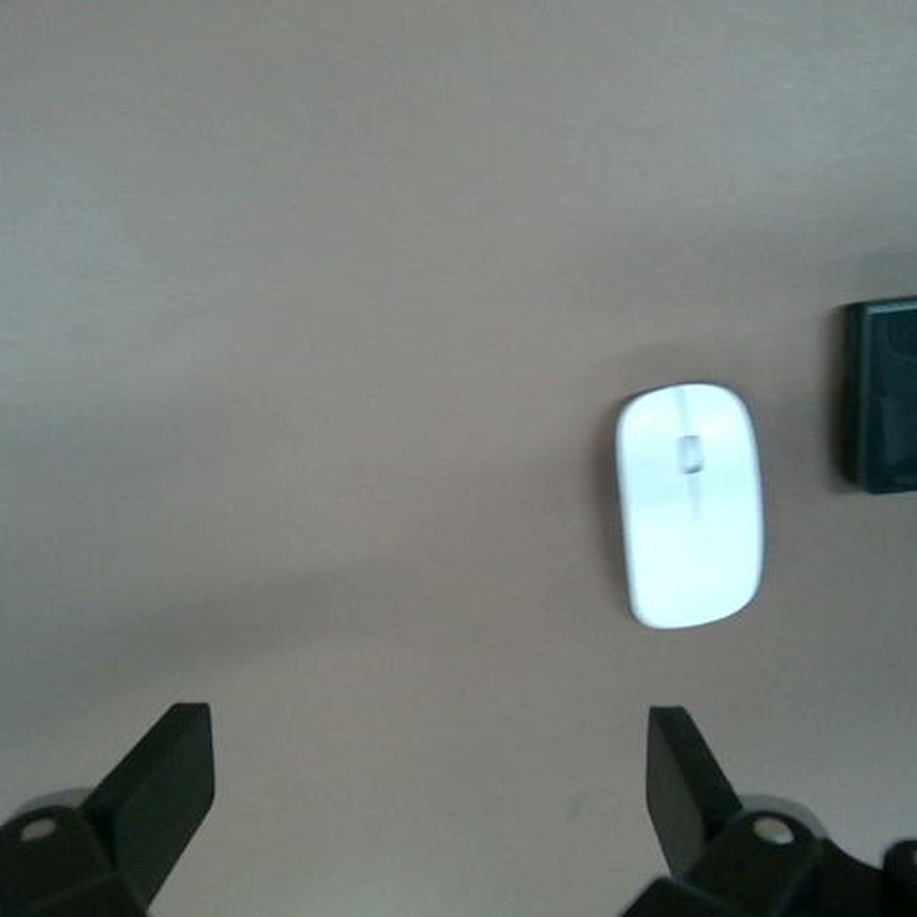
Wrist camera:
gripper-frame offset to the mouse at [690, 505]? 10.0 cm right, then 3.3 cm up, then 15.1 cm forward
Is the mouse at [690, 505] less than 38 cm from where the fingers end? yes
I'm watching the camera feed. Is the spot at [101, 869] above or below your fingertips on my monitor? below
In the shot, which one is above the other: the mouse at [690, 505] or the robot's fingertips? the mouse at [690, 505]
